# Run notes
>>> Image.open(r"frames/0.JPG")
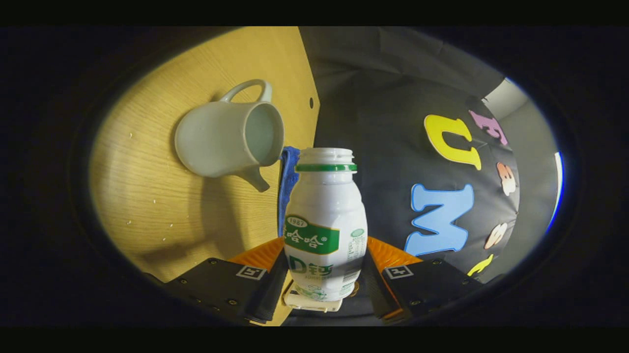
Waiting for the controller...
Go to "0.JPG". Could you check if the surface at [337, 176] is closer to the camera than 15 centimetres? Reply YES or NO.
YES
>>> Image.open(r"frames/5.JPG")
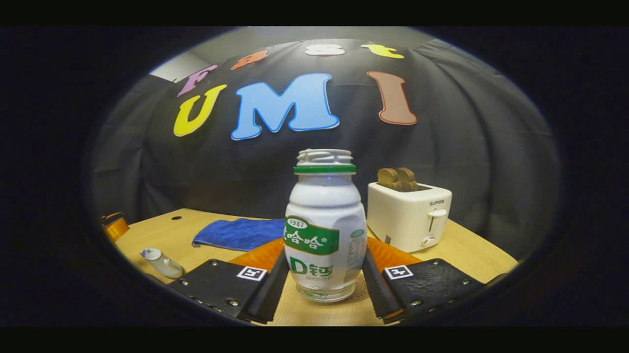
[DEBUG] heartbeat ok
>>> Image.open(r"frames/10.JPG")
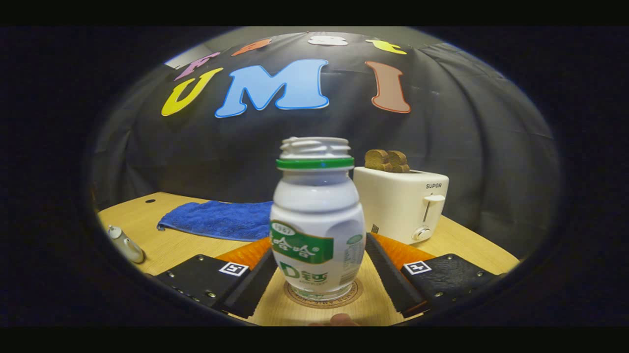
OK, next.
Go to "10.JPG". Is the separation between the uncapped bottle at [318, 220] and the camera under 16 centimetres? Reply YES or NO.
YES
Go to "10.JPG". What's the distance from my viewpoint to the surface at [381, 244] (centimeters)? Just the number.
10.8
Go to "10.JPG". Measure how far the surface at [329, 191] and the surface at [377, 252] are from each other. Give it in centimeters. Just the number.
7.3
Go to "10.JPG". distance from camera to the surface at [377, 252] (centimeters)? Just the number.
10.1
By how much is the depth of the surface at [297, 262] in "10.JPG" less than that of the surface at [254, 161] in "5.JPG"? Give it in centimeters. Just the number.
36.6
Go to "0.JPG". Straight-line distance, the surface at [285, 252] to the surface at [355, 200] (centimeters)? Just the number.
7.0
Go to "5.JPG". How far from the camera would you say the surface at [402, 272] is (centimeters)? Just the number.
6.1
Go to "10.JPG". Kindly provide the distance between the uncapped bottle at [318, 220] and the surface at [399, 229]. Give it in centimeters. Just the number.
18.1
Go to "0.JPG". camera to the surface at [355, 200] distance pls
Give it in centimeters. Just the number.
9.2
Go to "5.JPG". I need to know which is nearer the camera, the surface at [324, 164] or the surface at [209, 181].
surface at [324, 164]
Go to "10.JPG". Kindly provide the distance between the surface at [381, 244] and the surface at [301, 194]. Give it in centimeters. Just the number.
8.5
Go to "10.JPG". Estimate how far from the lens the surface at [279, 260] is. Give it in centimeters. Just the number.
9.4
